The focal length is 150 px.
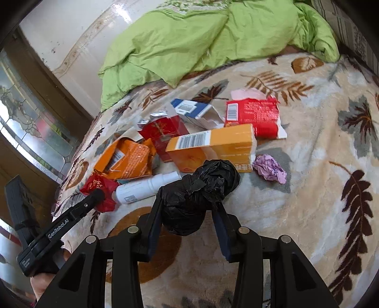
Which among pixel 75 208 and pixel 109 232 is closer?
pixel 75 208

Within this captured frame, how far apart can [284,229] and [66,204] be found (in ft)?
1.628

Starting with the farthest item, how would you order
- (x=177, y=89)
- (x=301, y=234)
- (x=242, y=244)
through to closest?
(x=177, y=89), (x=301, y=234), (x=242, y=244)

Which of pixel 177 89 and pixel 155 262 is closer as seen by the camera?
pixel 155 262

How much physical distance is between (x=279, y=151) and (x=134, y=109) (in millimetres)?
437

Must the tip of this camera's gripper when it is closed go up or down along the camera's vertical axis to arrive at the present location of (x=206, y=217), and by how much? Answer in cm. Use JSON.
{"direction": "down", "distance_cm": 2.2}

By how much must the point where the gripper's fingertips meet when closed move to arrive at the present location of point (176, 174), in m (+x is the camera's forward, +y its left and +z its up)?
(0.063, 0.015, 0.022)

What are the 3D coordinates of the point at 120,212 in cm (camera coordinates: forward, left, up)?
(20.6, 10.6, -7.9)

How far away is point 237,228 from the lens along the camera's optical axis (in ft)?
0.247

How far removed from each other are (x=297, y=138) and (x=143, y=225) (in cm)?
19.9

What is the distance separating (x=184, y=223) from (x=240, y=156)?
0.091 m

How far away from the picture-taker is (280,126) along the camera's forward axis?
169 millimetres

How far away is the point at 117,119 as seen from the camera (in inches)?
18.38

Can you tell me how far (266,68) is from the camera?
0.273 meters

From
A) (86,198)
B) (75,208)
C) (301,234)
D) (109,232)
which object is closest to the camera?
(301,234)

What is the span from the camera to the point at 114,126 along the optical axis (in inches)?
17.43

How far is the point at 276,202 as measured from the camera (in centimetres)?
12.4

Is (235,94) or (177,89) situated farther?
(177,89)

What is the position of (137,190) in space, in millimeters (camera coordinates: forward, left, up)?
(189, 68, -37)

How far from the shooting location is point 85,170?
365mm

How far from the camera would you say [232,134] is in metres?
0.145

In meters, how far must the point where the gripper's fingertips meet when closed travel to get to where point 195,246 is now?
0.051

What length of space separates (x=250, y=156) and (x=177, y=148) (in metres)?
0.083

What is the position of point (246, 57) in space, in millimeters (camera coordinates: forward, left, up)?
(332, -182, 325)

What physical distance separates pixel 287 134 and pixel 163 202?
17.8 centimetres

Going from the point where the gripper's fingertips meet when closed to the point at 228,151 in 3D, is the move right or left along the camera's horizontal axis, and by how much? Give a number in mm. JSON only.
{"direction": "right", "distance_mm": 42}

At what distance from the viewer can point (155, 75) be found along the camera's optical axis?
0.414 m
